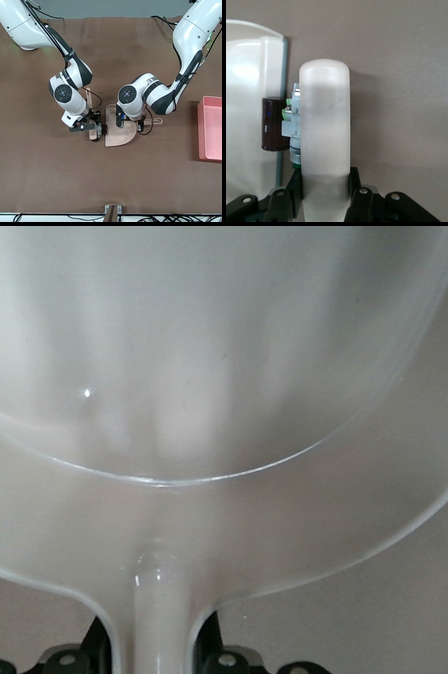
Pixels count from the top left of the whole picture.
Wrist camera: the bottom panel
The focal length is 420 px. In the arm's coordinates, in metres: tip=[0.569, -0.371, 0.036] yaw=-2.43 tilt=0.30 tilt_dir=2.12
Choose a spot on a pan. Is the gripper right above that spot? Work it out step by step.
Pan: pixel (158, 387)
Going straight down, the gripper lands at: (157, 643)
Offset right in the image ≈ 0.001 m
Offset up in the image ≈ 0.094 m
Image right, in the arm's axes = (cos(yaw), sin(yaw)) = (cos(-2.43), sin(-2.43)) = (-0.757, -0.653)
Image up, in the arm's axes = (-sin(yaw), cos(yaw)) = (0.653, -0.757)
Move = offset right × image right + offset up × image up = 0.001 × (-0.757, -0.653) + 0.094 × (0.653, -0.757) = (0.061, -0.072) m
Target = tip + move = (0.569, -0.371) + (0.061, -0.072) = (0.630, -0.443) m
Distance to move = √(0.061² + (-0.072)²) = 0.094 m
Lined up (within 0.02 m)? 0.094 ≥ 0.02, so no
